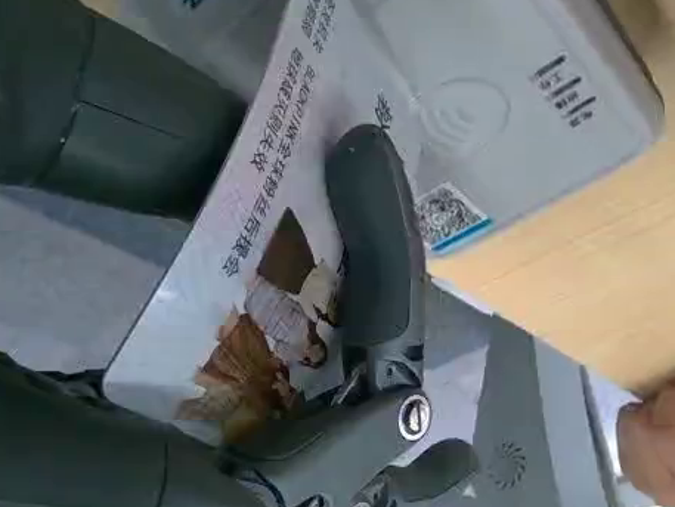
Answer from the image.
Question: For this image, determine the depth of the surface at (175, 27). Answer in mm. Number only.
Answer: 145

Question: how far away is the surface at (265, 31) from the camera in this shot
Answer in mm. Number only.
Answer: 144

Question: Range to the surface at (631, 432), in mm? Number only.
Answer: 375

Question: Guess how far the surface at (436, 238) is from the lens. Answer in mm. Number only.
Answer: 204

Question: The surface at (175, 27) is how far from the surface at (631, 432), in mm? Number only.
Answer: 353

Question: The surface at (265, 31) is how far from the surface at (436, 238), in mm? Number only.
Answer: 89

